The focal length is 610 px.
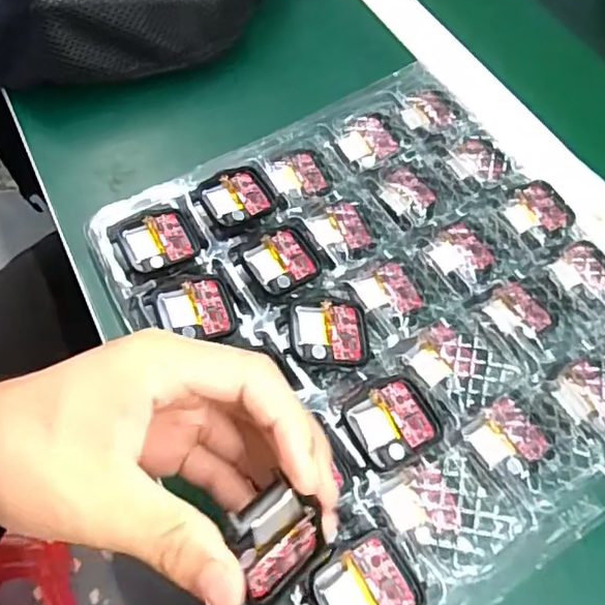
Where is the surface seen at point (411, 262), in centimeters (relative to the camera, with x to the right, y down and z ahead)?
(6.3, -2.7, 37.6)

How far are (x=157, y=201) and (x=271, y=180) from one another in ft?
0.244

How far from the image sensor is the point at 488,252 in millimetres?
384

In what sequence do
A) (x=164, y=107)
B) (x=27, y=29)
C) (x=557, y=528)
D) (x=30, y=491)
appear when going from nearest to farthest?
(x=30, y=491)
(x=557, y=528)
(x=27, y=29)
(x=164, y=107)

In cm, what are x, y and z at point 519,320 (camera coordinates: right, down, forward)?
(12.0, 0.6, 36.8)

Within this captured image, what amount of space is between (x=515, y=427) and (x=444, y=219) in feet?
0.412

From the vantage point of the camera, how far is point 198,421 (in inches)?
10.33

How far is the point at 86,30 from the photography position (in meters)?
0.375

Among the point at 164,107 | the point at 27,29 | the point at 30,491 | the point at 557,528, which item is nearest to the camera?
the point at 30,491

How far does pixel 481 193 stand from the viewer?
1.315 feet

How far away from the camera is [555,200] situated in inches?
15.81

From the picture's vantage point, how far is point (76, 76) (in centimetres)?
39.0

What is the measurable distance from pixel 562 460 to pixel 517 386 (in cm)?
3.9

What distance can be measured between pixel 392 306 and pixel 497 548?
125 mm

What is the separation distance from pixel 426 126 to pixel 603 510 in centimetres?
24.1

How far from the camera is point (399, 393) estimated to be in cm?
32.9

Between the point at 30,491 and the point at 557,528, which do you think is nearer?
the point at 30,491

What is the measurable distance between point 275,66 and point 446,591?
335mm

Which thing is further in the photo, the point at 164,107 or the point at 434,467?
the point at 164,107

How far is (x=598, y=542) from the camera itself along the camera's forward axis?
0.338 metres

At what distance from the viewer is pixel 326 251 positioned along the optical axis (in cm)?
37.1

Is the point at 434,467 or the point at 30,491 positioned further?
the point at 434,467

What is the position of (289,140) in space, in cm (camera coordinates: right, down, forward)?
(-1.0, -11.0, 39.8)
